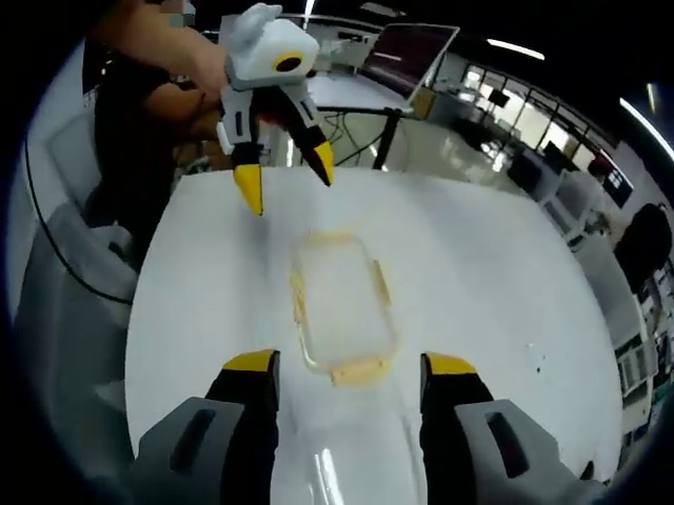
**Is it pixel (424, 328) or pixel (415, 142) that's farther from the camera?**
pixel (415, 142)

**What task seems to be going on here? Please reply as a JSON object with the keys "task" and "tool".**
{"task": "handling a clear rectangular container on a table", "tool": "grippers with yellow-tipped fingers"}

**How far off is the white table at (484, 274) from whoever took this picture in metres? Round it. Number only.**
0.34

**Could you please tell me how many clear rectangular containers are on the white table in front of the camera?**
There is one clear rectangular container on the table.

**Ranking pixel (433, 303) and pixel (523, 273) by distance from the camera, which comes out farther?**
pixel (523, 273)

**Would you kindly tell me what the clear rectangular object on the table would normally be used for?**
It looks like a plastic container, which is normally used for storing or holding things such as food.

